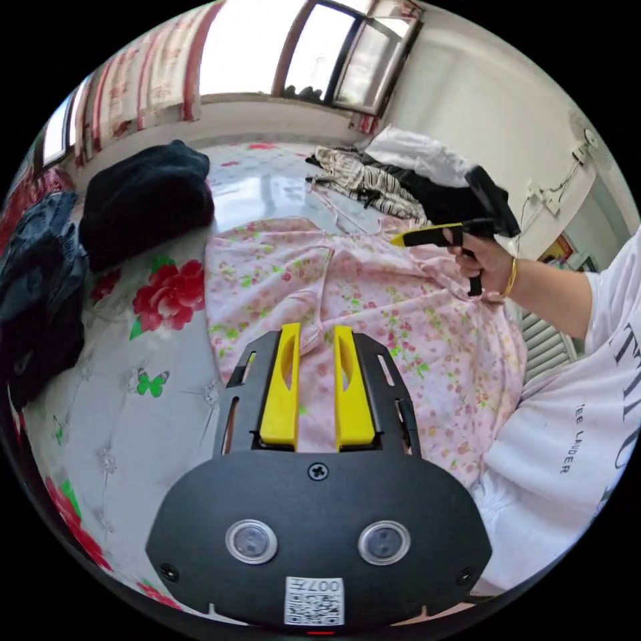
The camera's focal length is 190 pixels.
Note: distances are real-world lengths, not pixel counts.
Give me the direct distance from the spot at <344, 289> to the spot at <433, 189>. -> 76.8 cm
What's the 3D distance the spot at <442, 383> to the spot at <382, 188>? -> 77.5 cm
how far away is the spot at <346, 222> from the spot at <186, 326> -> 49.3 cm
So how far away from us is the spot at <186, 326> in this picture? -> 25.2 cm
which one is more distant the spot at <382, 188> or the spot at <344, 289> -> The spot at <382, 188>
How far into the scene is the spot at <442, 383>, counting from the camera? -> 28.3 cm
